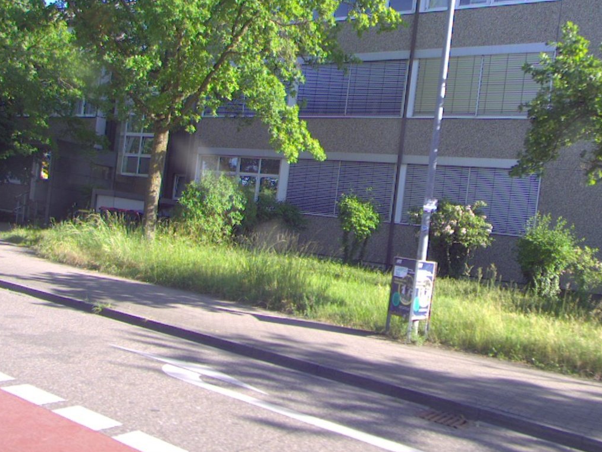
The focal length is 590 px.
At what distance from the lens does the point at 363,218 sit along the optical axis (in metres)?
17.9

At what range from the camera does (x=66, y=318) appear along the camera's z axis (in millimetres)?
8695

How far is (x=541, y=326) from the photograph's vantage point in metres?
9.89

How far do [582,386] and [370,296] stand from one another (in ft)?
16.6

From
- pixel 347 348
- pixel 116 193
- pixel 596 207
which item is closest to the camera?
pixel 347 348

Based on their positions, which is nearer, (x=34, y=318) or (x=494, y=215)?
(x=34, y=318)

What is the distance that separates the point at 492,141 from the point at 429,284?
11791 millimetres

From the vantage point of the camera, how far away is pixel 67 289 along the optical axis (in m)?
10.9

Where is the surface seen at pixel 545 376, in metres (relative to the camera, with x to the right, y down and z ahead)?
(3.32, 1.95, 7.70)

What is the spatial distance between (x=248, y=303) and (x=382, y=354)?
4018 millimetres

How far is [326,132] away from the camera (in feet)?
76.9

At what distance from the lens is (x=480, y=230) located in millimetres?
17248

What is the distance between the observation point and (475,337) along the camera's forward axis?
30.1ft

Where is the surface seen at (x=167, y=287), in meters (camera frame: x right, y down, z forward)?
(-2.81, 1.27, 12.62)

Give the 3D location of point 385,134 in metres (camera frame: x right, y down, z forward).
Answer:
(3.19, -3.30, 21.96)

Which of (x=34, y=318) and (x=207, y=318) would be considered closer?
(x=34, y=318)

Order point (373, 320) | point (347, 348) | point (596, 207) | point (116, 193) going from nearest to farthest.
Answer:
point (347, 348) < point (373, 320) < point (596, 207) < point (116, 193)

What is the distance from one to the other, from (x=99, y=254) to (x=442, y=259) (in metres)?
9.79

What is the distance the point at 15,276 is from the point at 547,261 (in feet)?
43.5

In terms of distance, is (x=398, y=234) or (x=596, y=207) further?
(x=398, y=234)

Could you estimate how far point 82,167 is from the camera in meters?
28.6

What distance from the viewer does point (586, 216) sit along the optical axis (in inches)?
700

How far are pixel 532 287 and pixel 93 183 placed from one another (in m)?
21.2
